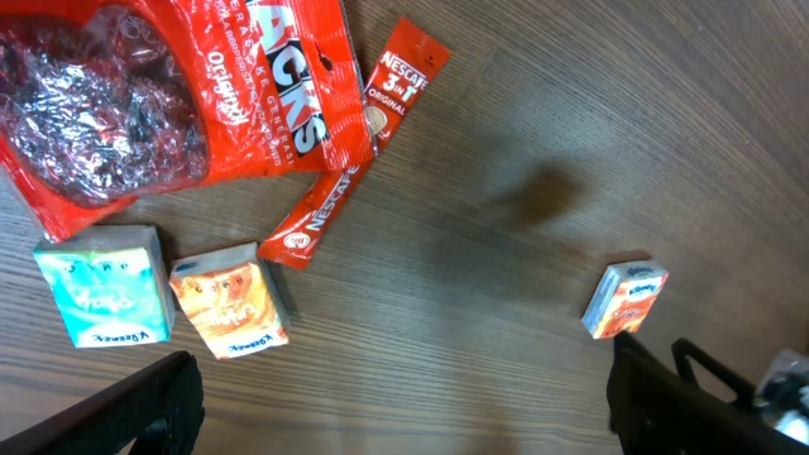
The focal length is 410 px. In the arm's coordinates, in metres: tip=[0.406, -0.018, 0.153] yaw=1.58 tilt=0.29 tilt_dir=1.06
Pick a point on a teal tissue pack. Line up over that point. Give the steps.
Teal tissue pack: at (103, 267)
Going straight down, the gripper lands at: (334, 139)
Error right in the picture ≈ -0.126 m
Error up in the picture ≈ -0.056 m
Picture right, in the arm's axes = (cos(yaw), sin(yaw)) = (cos(1.58), sin(1.58)) = (-0.009, 1.000)
Picture up, in the arm's axes = (-sin(yaw), cos(yaw)) = (-1.000, -0.009)
Move = error right * picture right + error up * picture up = -0.126 * (-0.009, 1.000) + (-0.056) * (-1.000, -0.009) = (0.057, -0.125) m
Target = tip + move = (0.406, -0.018) + (0.057, -0.125) = (0.463, -0.143) m
Distance to move = sqrt(0.057^2 + (-0.125)^2) = 0.137 m
Lined up before the move (within 0.02 m)? 0.137 >= 0.02, so no
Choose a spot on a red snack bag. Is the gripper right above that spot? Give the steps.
Red snack bag: at (170, 95)
Going straight down, the gripper lands at: (334, 139)
Error right in the picture ≈ -0.065 m
Error up in the picture ≈ 0.033 m
Picture right, in the arm's axes = (cos(yaw), sin(yaw)) = (cos(1.58), sin(1.58)) = (-0.009, 1.000)
Picture up, in the arm's axes = (-sin(yaw), cos(yaw)) = (-1.000, -0.009)
Move = error right * picture right + error up * picture up = -0.065 * (-0.009, 1.000) + 0.033 * (-1.000, -0.009) = (-0.032, -0.065) m
Target = tip + move = (0.406, -0.018) + (-0.032, -0.065) = (0.374, -0.083) m
Distance to move = sqrt((-0.032)^2 + (-0.065)^2) = 0.072 m
Lined up (within 0.02 m)? 0.072 >= 0.02, so no
